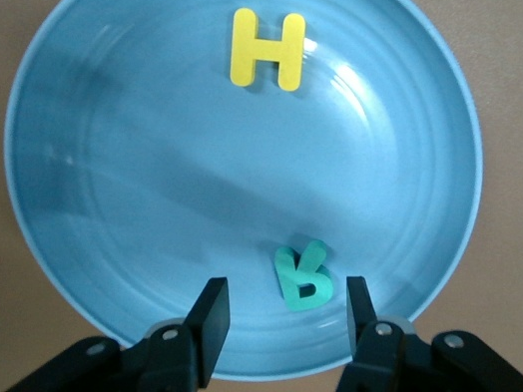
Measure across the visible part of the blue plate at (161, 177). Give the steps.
Physical span ≈ 19.0 cm
Opposite edges: (19, 70), (470, 233)
Span in the image = √((470 - 19)² + (233 - 70)²) = 480 px
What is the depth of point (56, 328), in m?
0.203
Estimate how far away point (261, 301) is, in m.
0.195
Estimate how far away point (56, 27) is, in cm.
14.3
